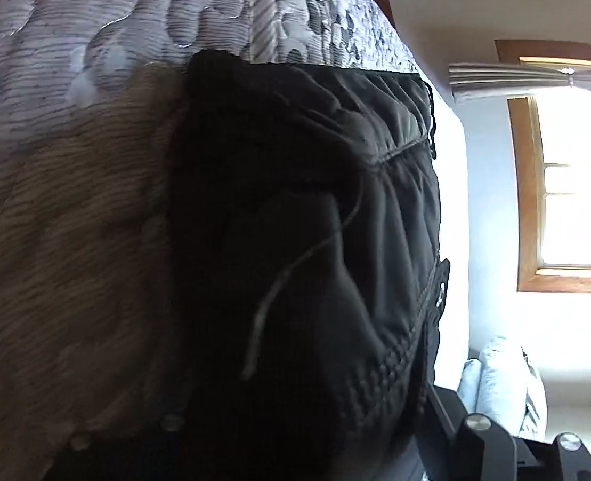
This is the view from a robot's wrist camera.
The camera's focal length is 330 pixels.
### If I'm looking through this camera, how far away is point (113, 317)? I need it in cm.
8.4

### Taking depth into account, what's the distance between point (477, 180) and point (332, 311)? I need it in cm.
231.5

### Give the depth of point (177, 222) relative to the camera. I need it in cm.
10.5

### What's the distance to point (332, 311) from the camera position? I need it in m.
0.074

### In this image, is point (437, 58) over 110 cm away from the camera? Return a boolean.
True

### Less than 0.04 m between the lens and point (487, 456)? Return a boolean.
False

